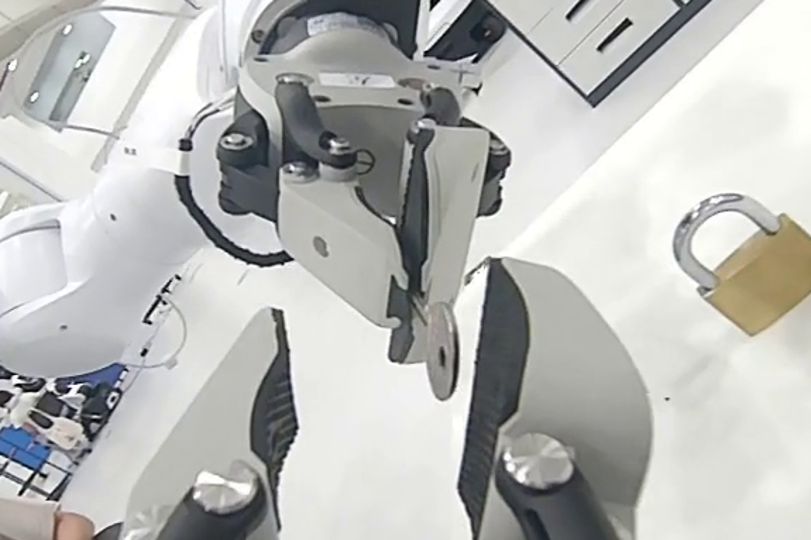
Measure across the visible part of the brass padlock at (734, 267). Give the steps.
Actual size ≈ 4.5 cm
Endpoints: (703, 298), (786, 216)
Apparent size = sqrt((786 - 703)^2 + (298 - 216)^2) = 117 px
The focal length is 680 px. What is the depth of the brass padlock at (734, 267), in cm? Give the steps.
Depth = focal length * actual size / apparent size = 680 * 4.5 / 117 = 26.2 cm
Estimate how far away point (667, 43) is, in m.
2.008
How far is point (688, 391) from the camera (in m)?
0.301
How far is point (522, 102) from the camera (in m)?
2.757
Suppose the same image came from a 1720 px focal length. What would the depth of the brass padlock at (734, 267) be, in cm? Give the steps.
Depth = focal length * actual size / apparent size = 1720 * 4.5 / 117 = 66.2 cm
